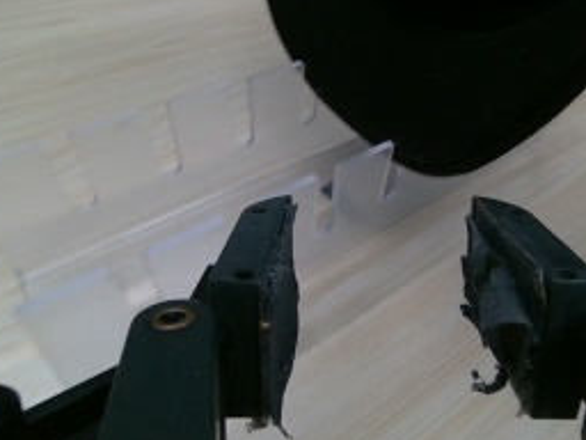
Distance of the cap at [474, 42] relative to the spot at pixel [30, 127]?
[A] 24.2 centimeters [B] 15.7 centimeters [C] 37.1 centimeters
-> [A]
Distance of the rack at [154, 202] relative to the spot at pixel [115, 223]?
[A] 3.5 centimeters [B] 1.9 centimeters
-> [B]
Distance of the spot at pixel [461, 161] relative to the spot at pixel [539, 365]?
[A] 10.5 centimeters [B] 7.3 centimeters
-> [A]
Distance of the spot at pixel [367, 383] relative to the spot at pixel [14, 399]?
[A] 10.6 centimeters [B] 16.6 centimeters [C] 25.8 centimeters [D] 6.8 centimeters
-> [B]
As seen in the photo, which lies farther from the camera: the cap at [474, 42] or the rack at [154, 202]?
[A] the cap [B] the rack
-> [B]
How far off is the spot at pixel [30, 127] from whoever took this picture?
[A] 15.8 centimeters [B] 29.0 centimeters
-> [B]
